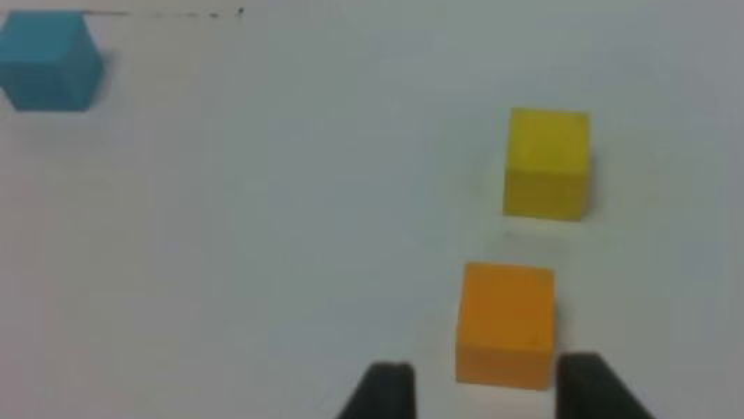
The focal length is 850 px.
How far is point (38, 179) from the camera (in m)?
0.46
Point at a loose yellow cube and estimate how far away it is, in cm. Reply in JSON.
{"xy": [546, 162], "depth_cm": 41.4}
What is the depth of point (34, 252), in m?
0.43
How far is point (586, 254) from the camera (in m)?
0.43
